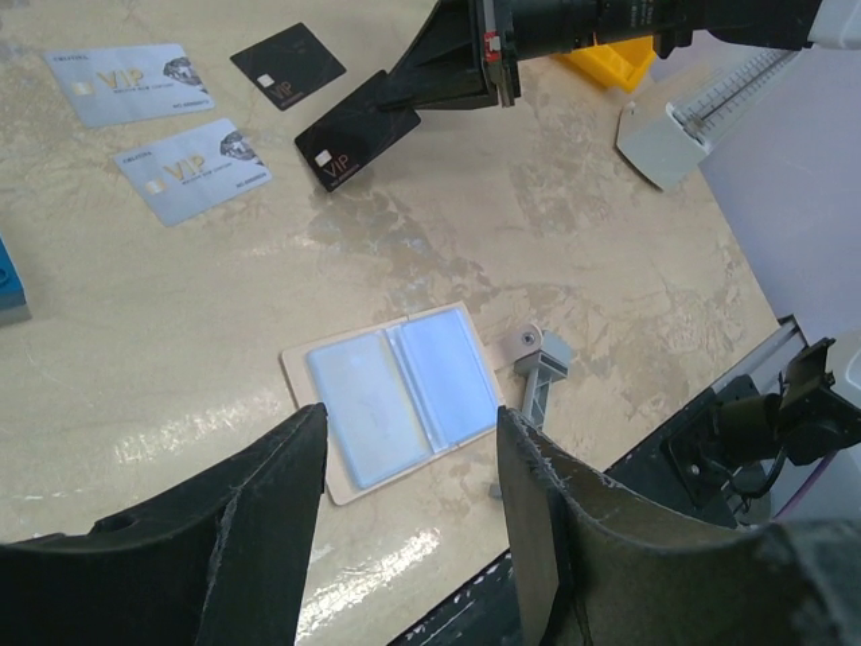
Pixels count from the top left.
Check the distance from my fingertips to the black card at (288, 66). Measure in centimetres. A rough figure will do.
37
